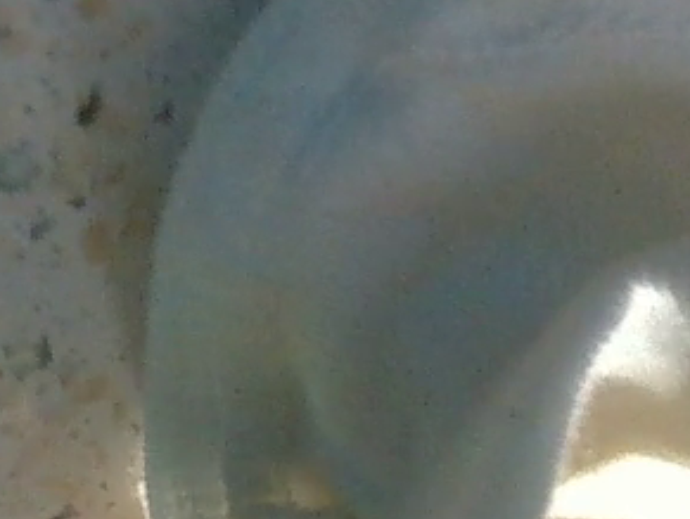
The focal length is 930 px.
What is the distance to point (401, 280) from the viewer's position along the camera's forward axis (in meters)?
0.073

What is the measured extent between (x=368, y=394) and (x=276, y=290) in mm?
11

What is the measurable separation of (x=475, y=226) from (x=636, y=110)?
0.050 feet

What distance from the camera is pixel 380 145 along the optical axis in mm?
68

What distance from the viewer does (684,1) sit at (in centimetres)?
6.6

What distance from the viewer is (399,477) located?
74 mm

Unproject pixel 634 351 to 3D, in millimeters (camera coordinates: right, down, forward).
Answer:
(25, 8, 80)

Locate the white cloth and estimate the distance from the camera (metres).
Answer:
(686, 22), 0.067 metres

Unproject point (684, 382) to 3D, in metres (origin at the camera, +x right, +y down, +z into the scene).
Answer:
(0.031, 0.011, 0.084)

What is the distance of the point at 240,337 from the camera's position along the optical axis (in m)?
0.075

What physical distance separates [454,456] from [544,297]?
14mm

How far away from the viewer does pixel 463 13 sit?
2.54 inches

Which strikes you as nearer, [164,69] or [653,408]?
[164,69]

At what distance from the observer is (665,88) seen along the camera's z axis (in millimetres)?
69

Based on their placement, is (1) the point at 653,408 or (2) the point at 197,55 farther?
(1) the point at 653,408

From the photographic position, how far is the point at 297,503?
0.079 m
